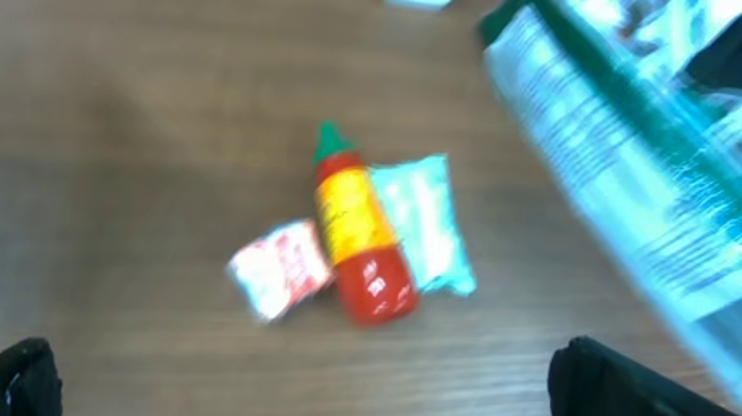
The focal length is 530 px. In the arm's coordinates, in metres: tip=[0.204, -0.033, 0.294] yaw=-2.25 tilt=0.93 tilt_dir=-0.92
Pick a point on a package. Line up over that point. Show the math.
Package: at (413, 186)
Where the gripper would land: (170, 408)
Offset right in the picture ≈ 0.186 m
Offset up in the picture ≈ 0.182 m
Picture right, in the arm's axes = (cos(yaw), sin(yaw)) = (cos(-2.25), sin(-2.25)) = (-0.628, -0.778)
Picture up, in the arm's axes = (-sin(yaw), cos(yaw)) = (0.778, -0.628)
Move = offset right × picture right + offset up × picture up = 0.186 × (-0.628, -0.778) + 0.182 × (0.778, -0.628) = (0.025, -0.259) m
Target = tip + move = (0.204, -0.033) + (0.025, -0.259) = (0.229, -0.292) m
Length of the move = √(0.025² + (-0.259)²) = 0.260 m
Lined up to begin with (within 0.02 m)? 0.260 ≥ 0.02, so no
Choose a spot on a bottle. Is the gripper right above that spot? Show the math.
Bottle: at (370, 268)
Where the gripper would land: (170, 408)
Offset right in the picture ≈ 0.131 m
Offset up in the picture ≈ 0.098 m
Picture right, in the arm's axes = (cos(yaw), sin(yaw)) = (cos(-2.25), sin(-2.25)) = (-0.628, -0.778)
Picture up, in the arm's axes = (-sin(yaw), cos(yaw)) = (0.778, -0.628)
Move = offset right × picture right + offset up × picture up = 0.131 × (-0.628, -0.778) + 0.098 × (0.778, -0.628) = (-0.006, -0.163) m
Target = tip + move = (0.204, -0.033) + (-0.006, -0.163) = (0.198, -0.196) m
Length of the move = √((-0.006)² + (-0.163)²) = 0.163 m
Lined up (within 0.02 m)? 0.163 ≥ 0.02, so no
